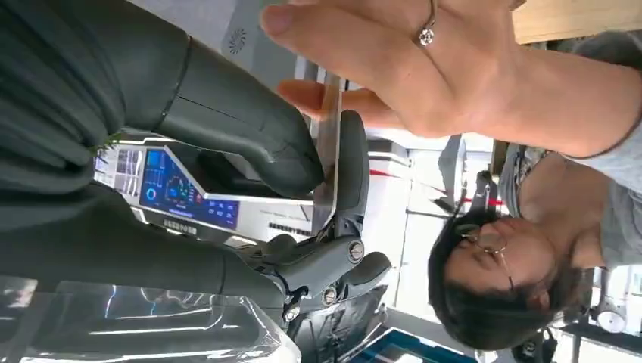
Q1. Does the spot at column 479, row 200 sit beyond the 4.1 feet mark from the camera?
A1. yes

